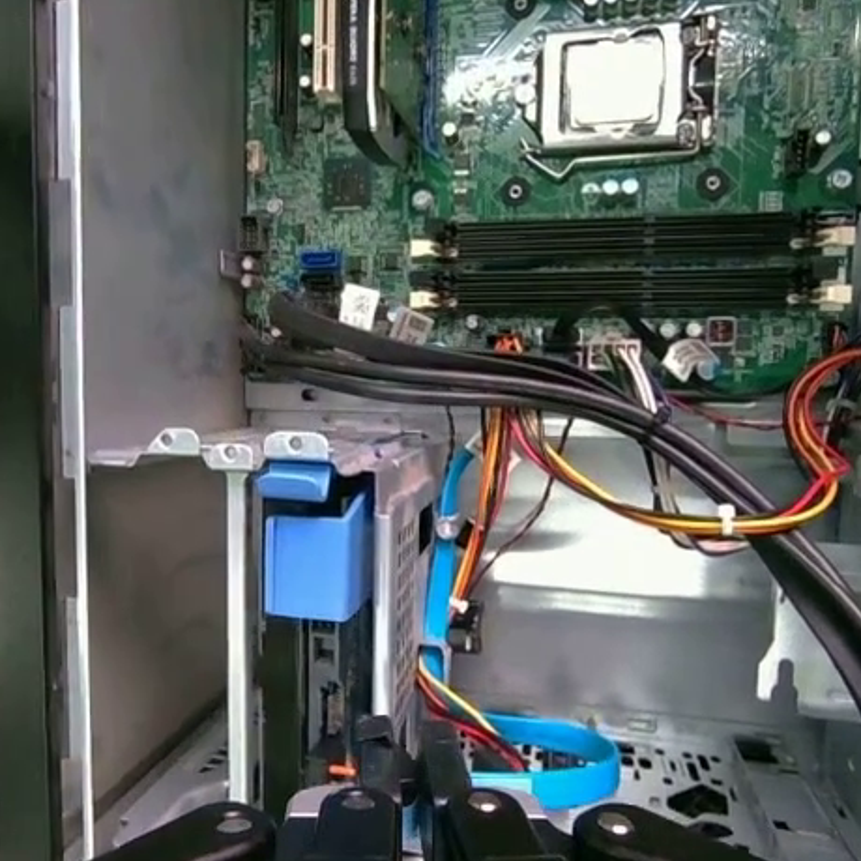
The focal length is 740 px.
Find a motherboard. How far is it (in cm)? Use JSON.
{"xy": [566, 167], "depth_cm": 30.3}
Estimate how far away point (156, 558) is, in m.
0.281
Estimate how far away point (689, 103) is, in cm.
28.6
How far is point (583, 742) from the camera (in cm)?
21.9
